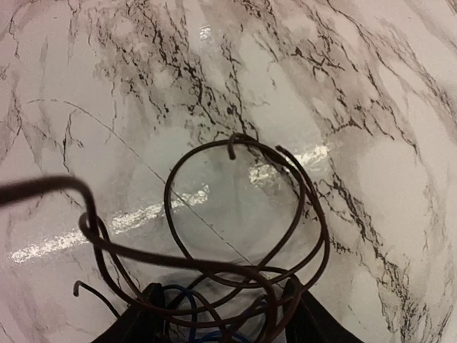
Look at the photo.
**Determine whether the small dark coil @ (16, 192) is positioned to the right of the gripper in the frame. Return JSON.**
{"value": false}

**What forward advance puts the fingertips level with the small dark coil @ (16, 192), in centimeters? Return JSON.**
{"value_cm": 2.5}

